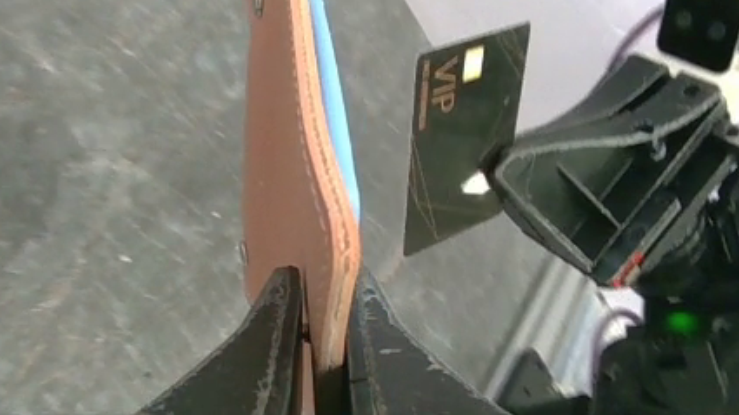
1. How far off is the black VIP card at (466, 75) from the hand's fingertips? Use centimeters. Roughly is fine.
14 centimeters.
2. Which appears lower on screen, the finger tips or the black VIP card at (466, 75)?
The finger tips.
